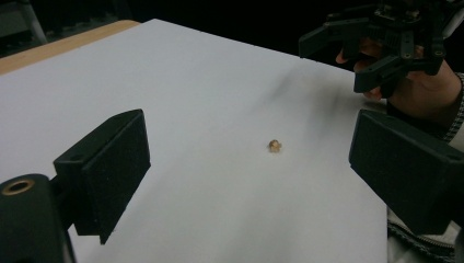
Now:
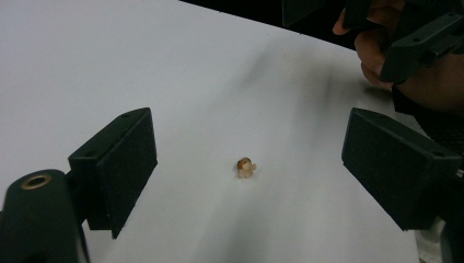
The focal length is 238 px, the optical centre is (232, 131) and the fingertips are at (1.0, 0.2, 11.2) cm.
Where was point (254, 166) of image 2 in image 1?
[280, 145]
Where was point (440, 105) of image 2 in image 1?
[420, 114]
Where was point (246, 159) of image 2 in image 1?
[275, 140]
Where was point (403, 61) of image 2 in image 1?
[367, 80]
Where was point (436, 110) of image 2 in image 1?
[419, 117]
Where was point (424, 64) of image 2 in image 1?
[377, 83]
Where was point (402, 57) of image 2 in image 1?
[365, 79]
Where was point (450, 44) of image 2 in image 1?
[391, 71]
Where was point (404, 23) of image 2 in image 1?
[380, 57]
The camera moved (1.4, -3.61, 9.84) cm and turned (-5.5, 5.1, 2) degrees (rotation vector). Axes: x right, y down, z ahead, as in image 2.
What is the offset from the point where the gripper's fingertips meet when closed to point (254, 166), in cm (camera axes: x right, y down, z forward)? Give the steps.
Match in image 1: (280, 145)
Lens distortion: small
Without the rotation = (280, 145) rotated by (5.5, -5.1, -2) degrees = (258, 121)
Shift in y = 121 − 166 = -45 px
Pixels from centre = 121 − 131 = -10 px
Depth = (focal length × move down − pixels from centre × move ahead) ÷ shift = (238 × (-3.61) − (-10) × 9.84) ÷ (-45) = (-859.18 − (-98.4)) ÷ (-45) = -760.78 ÷ (-45) = 16.9 cm
Right of the camera = (x − centre x) × depth ÷ focal length = (254 − 232) × 16.9 ÷ 238 = 1.6 cm
Down from the camera = (y − centre y) × depth ÷ focal length = (166 − 131) × 16.9 ÷ 238 = 2.5 cm
From the fingertips = (right, down, depth) − fingertips = (1.6, 2.5, 16.9) − (1.0, 0.2, 11.2) = (0.6, 2.3, 5.7) cm
Would closing now pinch that exact spot? no
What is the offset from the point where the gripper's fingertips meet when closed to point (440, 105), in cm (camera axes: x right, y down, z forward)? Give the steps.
Match in image 1: (420, 114)
Lens distortion: small
Without the rotation = (420, 114) rotated by (5.5, -5.1, -2) degrees = (389, 87)
Shift in x = 389 − 440 = -51 px
Pixels from centre = 389 − 232 = 157 px
Depth = (focal length × move right − pixels from centre × move ahead) ÷ shift = (238 × 1.4 − 157 × 9.84) ÷ (-51) = (333.2 − 1544.88) ÷ (-51) = -1211.68 ÷ (-51) = 23.8 cm
Right of the camera ≈ 21.1 cm
Down from the camera ≈ -2.6 cm
From the fingertips = (right, down, depth) − fingertips = (21.1, -2.6, 23.8) − (1.0, 0.2, 11.2) = (20.1, -2.8, 12.6) cm
Would closing now pinch that exact spot? no
